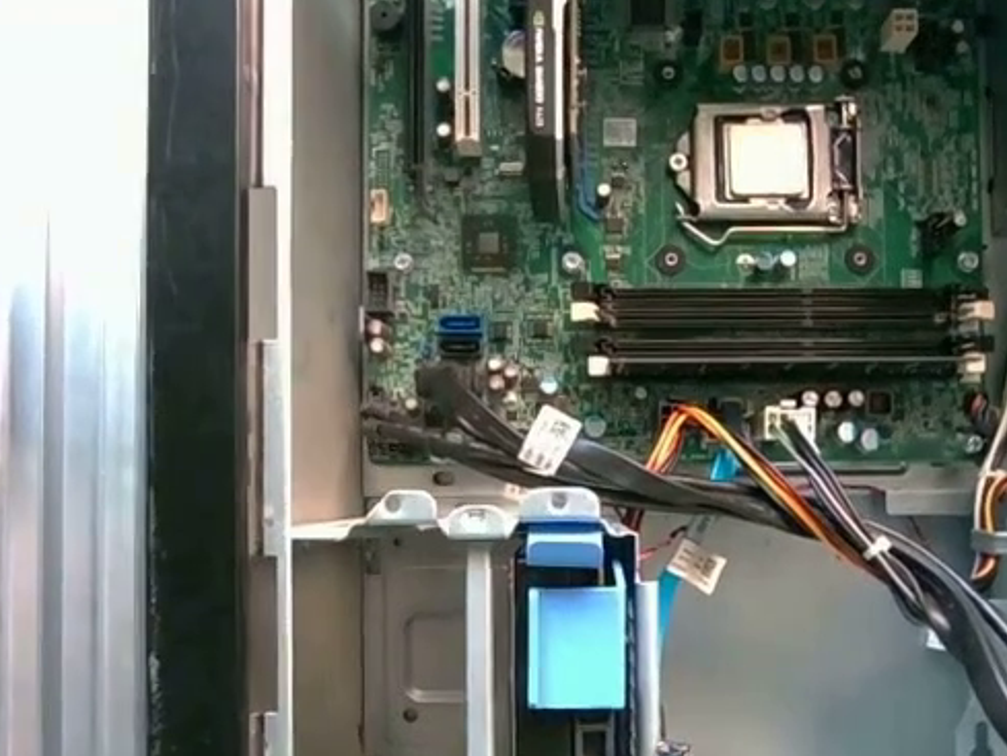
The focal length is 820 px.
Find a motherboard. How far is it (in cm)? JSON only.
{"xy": [657, 190], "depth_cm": 31.8}
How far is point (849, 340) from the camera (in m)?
0.310
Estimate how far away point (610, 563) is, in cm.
18.1
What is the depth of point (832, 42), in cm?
31.4
